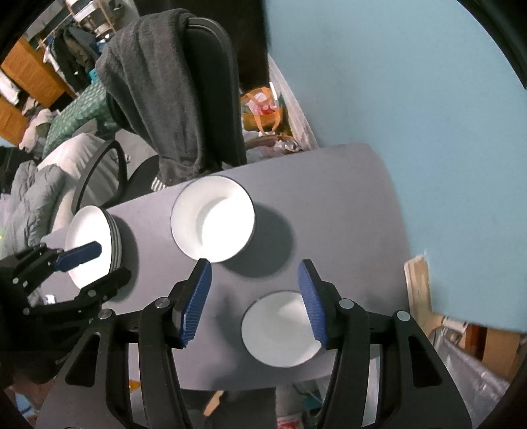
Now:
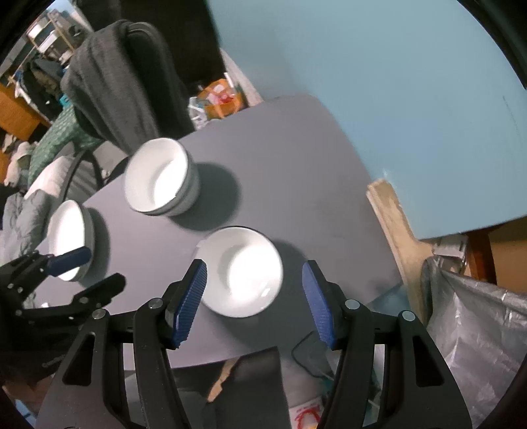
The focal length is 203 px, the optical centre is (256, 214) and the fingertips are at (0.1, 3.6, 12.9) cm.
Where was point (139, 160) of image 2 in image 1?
[191, 193]
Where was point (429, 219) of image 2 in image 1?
[450, 298]
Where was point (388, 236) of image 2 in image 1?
[411, 307]
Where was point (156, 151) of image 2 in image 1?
[212, 187]
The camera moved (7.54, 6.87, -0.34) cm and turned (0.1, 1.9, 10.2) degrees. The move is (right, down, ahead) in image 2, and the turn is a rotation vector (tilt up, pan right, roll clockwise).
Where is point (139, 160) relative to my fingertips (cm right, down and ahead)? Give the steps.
In image 1: (191, 193)
Lens distortion: too large to triangulate
Depth ≈ 25.8 cm
Right of the camera ≈ -17.3 cm
Down from the camera ≈ -7.9 cm
From the fingertips = (right, down, depth) − fingertips = (-17.3, -7.9, 25.8) − (0.1, 3.6, 12.9) = (-17.4, -11.5, 12.9) cm
Between the fingers? no
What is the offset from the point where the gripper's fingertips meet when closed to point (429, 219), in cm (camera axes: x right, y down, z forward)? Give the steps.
In image 1: (450, 298)
Lens distortion: too large to triangulate
Depth ≈ 17.8 cm
Right of the camera ≈ 20.6 cm
Down from the camera ≈ 0.7 cm
From the fingertips = (right, down, depth) − fingertips = (20.6, 0.7, 17.8) − (0.1, 3.6, 12.9) = (20.5, -2.9, 4.9) cm
Between the fingers? no
